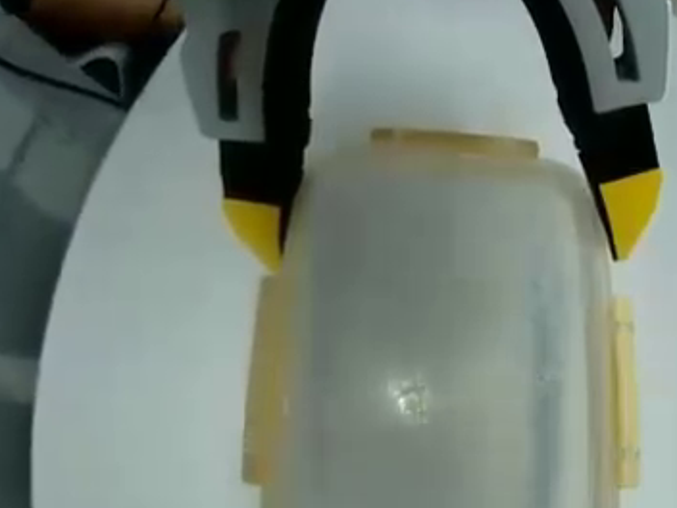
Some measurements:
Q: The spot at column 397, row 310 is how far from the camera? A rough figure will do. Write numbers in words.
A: one hundred twenty-one millimetres
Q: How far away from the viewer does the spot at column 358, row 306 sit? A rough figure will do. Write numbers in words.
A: one hundred twenty-three millimetres
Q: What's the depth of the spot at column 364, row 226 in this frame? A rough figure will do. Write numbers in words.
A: one hundred thirty-two millimetres
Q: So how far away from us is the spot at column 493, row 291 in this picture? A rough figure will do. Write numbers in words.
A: one hundred eighteen millimetres
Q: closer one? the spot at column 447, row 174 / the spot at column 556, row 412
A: the spot at column 556, row 412
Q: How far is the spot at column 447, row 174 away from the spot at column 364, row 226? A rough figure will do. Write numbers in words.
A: thirty-four millimetres
